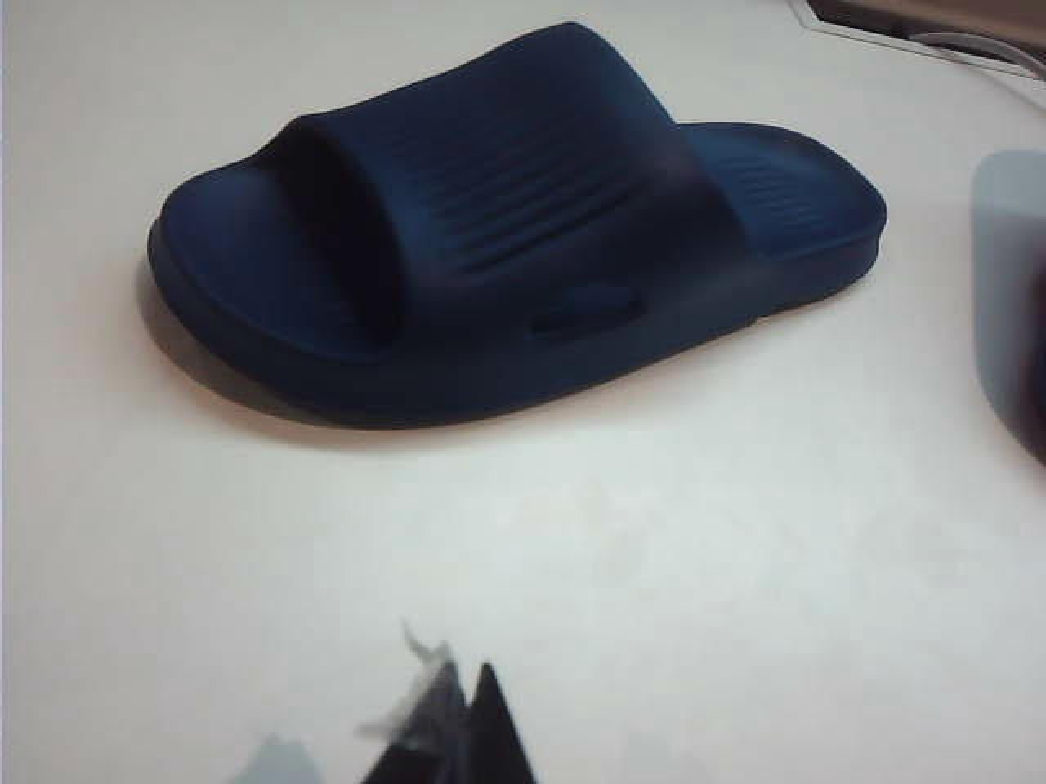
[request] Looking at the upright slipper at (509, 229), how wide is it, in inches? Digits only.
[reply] 4
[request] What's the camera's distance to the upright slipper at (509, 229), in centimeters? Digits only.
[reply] 20
